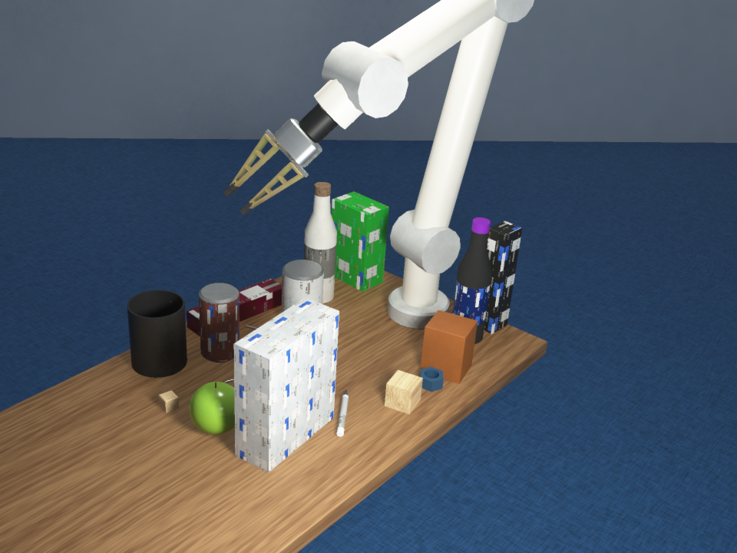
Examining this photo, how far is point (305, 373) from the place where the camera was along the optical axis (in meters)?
1.307

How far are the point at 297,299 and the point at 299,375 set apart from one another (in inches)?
13.22

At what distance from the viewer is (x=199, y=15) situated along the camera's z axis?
4151 mm

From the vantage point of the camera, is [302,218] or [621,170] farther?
[621,170]

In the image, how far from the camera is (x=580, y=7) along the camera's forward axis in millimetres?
4389

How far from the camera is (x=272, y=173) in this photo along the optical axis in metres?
4.107

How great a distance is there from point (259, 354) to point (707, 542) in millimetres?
1497

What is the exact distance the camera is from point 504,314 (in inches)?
66.19

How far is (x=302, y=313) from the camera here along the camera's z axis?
51.91 inches

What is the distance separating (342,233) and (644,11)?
128.05 inches

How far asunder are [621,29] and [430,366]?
135.10 inches

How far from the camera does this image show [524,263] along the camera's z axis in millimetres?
3471

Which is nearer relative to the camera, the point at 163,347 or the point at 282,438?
the point at 282,438

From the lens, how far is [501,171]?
14.090ft

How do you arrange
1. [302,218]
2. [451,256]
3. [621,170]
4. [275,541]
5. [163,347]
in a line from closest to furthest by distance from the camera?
[275,541], [163,347], [451,256], [302,218], [621,170]

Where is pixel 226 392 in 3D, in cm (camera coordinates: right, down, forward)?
(-21.0, 17.1, 135.0)

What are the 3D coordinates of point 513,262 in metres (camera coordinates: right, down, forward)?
(0.259, -0.025, 1.630)

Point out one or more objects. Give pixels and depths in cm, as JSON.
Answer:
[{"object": "block", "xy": [168, 401], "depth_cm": 140.3}, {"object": "box", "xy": [449, 345], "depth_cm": 150.2}]
